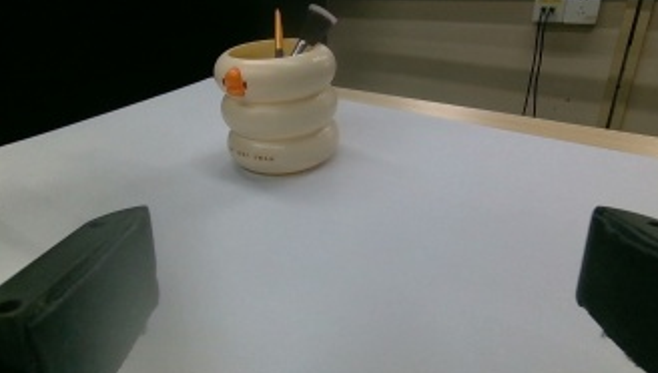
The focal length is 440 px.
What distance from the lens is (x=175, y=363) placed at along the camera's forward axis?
0.689 feet

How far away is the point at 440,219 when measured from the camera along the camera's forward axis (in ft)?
0.99

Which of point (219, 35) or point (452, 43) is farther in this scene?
point (452, 43)

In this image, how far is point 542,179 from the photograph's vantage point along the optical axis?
33.9 centimetres

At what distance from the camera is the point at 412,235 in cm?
28.9

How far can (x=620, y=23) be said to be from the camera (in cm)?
120.6

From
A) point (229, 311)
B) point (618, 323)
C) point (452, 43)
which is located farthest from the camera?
point (452, 43)

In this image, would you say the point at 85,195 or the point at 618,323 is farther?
the point at 85,195

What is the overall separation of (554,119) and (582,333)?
136.6 centimetres

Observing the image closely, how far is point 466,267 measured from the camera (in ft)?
0.84

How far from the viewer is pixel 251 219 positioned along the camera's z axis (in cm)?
31.9

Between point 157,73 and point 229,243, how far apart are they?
0.82 meters

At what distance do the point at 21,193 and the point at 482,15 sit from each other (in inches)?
54.23

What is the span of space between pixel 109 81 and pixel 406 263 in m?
0.85

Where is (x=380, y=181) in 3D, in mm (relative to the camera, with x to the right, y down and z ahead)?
(42, -4, 356)

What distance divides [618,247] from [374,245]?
0.21 m

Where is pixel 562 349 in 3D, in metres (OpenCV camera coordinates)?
(0.109, 0.077, 0.202)

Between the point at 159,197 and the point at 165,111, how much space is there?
9.32 inches

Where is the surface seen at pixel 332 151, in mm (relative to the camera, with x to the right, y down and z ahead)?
(3, -31, 389)

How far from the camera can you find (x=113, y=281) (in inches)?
2.87

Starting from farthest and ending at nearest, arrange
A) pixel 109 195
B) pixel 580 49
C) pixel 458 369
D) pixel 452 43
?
pixel 452 43
pixel 580 49
pixel 109 195
pixel 458 369

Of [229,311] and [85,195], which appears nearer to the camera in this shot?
[229,311]

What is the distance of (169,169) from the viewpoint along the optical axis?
405mm
